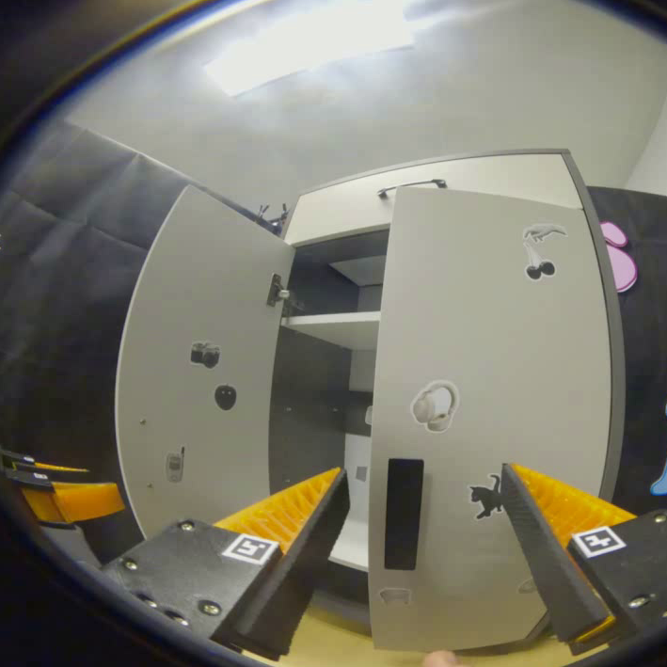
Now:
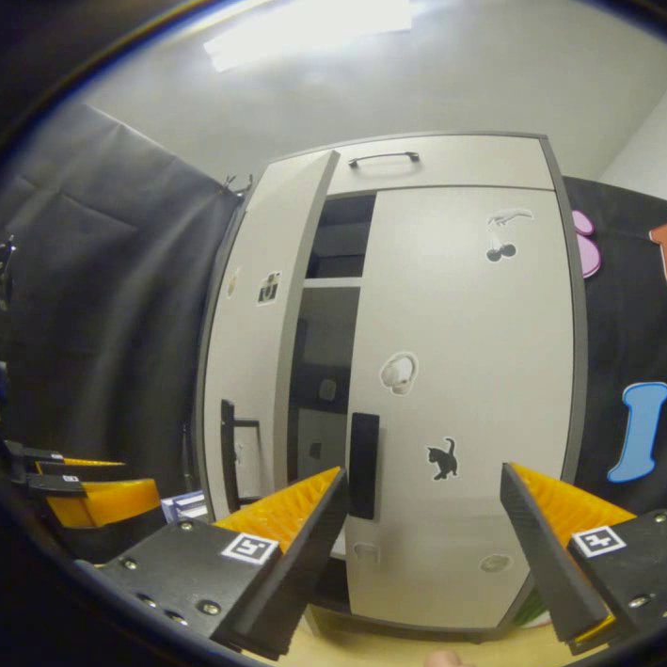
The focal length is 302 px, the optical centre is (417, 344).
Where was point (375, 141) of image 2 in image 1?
[402, 168]
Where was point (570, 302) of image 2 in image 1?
[605, 317]
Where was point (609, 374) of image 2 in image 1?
[653, 388]
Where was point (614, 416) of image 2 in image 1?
[658, 430]
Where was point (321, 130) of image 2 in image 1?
[344, 158]
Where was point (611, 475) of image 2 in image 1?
[654, 489]
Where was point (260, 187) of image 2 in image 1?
[295, 218]
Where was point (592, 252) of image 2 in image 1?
[627, 264]
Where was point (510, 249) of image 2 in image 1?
[548, 266]
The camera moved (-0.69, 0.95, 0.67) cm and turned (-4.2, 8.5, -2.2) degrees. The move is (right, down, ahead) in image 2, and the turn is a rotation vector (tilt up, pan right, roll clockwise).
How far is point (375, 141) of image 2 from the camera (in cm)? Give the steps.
Same point in image 1: (402, 168)
Lens distortion: too large to triangulate
Estimated depth ≈ 42.6 cm
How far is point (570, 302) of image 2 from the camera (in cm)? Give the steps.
Same point in image 1: (605, 317)
Lens distortion: too large to triangulate
Estimated depth ≈ 32.0 cm
